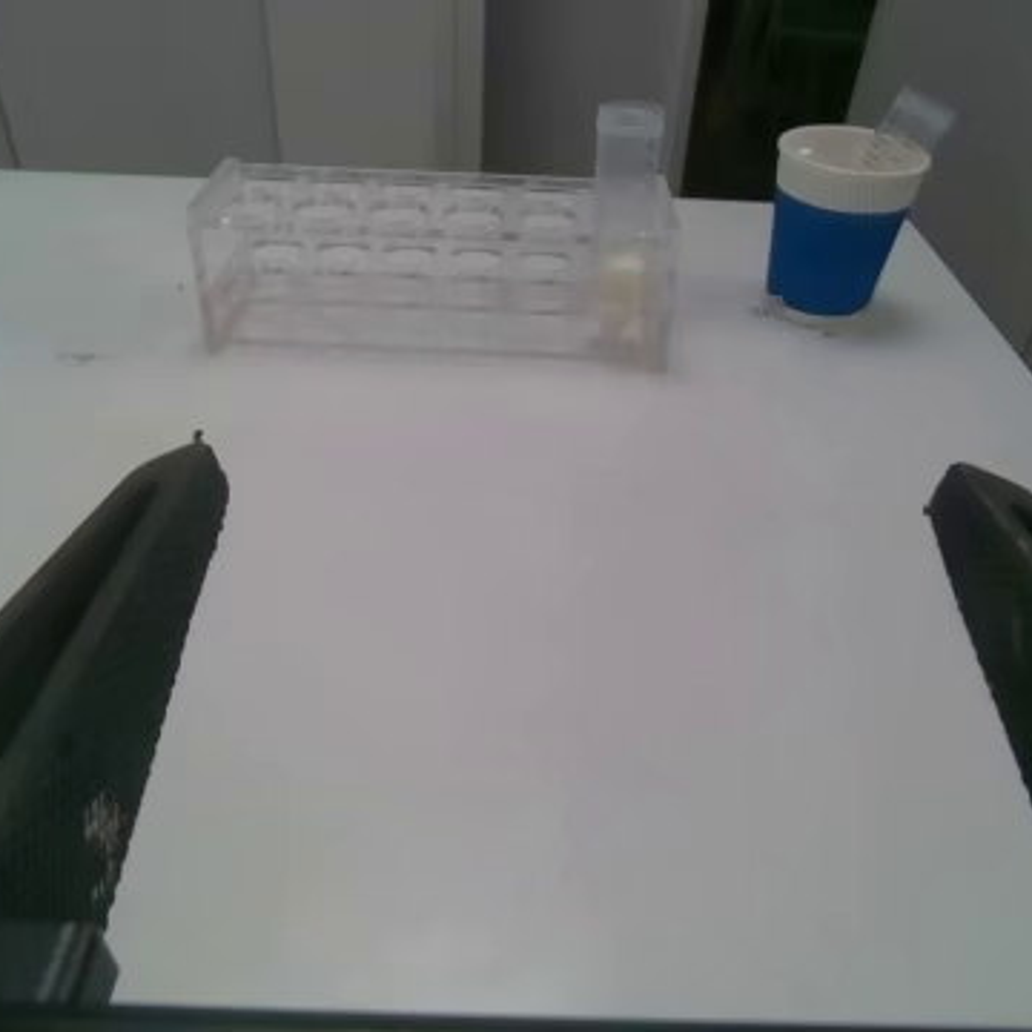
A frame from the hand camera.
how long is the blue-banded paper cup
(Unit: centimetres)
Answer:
10.4
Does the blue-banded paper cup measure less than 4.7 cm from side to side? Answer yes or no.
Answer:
no
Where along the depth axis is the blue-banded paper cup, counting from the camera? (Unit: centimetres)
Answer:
46.8
